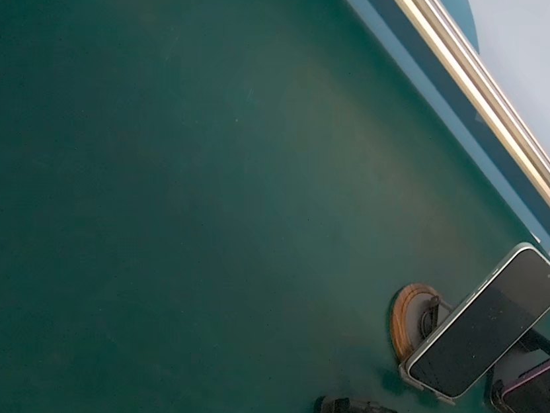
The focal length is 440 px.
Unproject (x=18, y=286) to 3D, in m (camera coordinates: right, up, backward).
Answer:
(-0.122, -0.039, -0.270)

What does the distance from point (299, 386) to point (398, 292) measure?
13.0 centimetres

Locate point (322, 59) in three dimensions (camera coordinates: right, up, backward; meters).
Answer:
(0.051, 0.137, -0.461)

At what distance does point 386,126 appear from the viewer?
0.47 metres

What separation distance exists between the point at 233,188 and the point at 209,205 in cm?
2.4

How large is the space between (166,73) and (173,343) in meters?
0.18

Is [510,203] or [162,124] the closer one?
[162,124]

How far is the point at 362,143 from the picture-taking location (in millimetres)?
445

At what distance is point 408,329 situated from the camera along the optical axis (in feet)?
1.21

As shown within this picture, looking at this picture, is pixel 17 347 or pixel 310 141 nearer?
pixel 17 347

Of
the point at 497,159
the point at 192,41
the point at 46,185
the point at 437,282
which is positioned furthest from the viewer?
the point at 497,159

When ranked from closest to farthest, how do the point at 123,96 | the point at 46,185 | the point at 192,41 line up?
the point at 46,185, the point at 123,96, the point at 192,41

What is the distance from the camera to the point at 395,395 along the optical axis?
0.35m

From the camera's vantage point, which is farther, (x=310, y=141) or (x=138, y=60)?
(x=310, y=141)

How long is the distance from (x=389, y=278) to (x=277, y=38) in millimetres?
235

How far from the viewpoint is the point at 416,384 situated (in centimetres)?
35.1

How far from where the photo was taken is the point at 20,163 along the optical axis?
0.30 m

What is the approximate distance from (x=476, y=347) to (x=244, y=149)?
0.790 feet

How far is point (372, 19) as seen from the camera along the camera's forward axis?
523mm

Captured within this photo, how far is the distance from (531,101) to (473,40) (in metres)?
0.10

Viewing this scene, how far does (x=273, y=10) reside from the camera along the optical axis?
451 mm

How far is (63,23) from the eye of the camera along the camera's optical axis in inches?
13.45

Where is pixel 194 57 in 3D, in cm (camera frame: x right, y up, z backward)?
(-5.5, 10.6, -38.2)
